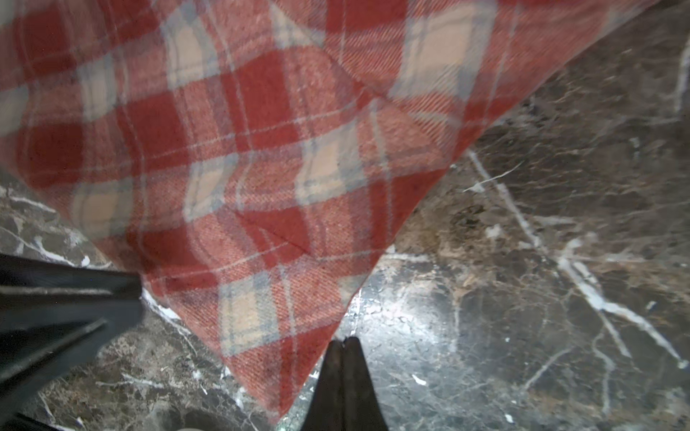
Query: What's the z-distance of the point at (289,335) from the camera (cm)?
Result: 15.6 cm
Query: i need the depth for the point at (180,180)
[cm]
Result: 17.5 cm
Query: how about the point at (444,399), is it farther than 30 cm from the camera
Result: no
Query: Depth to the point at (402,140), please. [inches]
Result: 4.9 in
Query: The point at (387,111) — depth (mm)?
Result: 127 mm
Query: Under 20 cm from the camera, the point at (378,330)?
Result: yes
